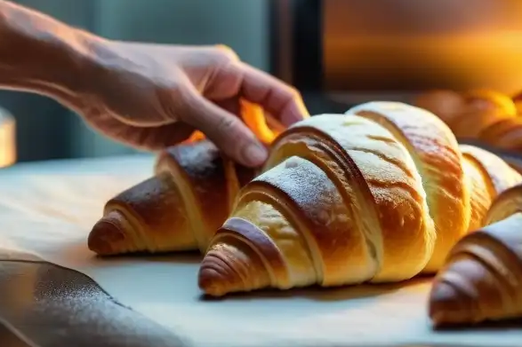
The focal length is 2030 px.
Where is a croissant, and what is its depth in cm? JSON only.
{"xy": [351, 203], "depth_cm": 102.3}
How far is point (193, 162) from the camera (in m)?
1.131
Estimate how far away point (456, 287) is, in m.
0.952
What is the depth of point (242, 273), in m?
1.008
